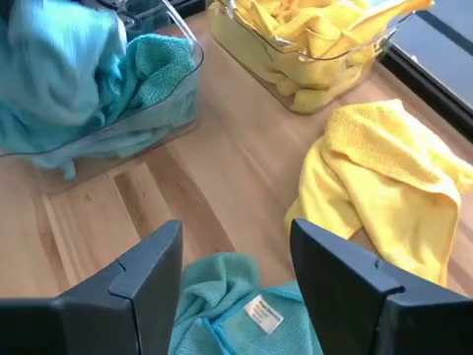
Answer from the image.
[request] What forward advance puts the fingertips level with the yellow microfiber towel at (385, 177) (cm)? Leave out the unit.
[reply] 23.6
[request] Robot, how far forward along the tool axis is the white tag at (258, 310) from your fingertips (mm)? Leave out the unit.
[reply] 141
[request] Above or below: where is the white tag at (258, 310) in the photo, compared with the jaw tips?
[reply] below
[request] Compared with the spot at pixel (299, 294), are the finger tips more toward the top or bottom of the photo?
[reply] top
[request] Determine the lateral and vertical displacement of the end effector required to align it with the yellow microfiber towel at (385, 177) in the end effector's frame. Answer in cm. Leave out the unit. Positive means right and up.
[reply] (+18.3, -6.9)
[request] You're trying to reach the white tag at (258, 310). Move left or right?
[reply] right
